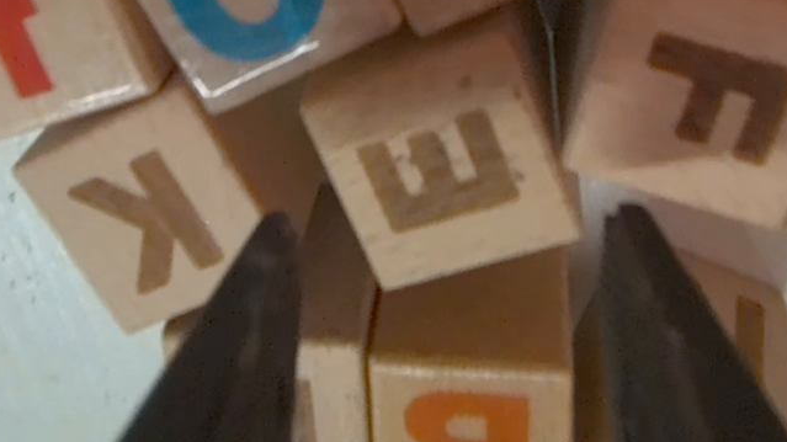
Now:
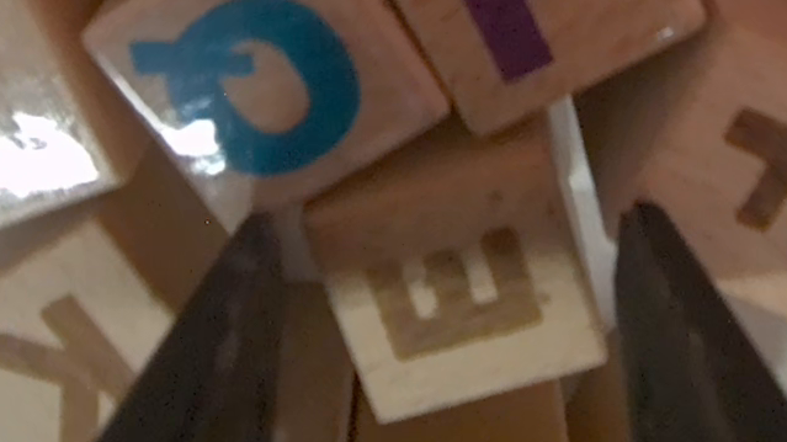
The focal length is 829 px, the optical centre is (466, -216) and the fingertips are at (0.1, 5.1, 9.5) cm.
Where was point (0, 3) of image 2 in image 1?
out of view
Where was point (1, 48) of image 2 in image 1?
out of view
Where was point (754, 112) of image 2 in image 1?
[670, 36]
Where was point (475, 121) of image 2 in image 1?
[417, 20]
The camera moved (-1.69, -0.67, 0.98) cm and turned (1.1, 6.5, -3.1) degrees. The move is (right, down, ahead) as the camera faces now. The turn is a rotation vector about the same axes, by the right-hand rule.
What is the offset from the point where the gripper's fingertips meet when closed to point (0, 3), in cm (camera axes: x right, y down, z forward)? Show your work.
Same point in image 1: out of view, so can't triangulate
Depth: about 8.8 cm
Right of the camera = (x - centre x) * depth / focal length = (0 - 466) * 8.8 / 829 = -4.9 cm
Down from the camera = (y - centre y) * depth / focal length = (3 - (-216)) * 8.8 / 829 = 2.3 cm
Offset = (right, down, depth) - fingertips = (-4.9, 2.3, 8.8) - (0.1, 5.1, 9.5) = (-5.0, -2.8, -0.7) cm
Is that point where the fingertips would close? no
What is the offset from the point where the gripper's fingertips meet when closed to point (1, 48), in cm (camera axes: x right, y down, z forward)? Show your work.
Same point in image 1: out of view, so can't triangulate
Depth: about 8.9 cm
Right of the camera: about -5.0 cm
Down from the camera: about 2.7 cm
Offset = (right, down, depth) - fingertips = (-5.0, 2.7, 8.9) - (0.1, 5.1, 9.5) = (-5.1, -2.4, -0.6) cm
Is that point where the fingertips would close? no
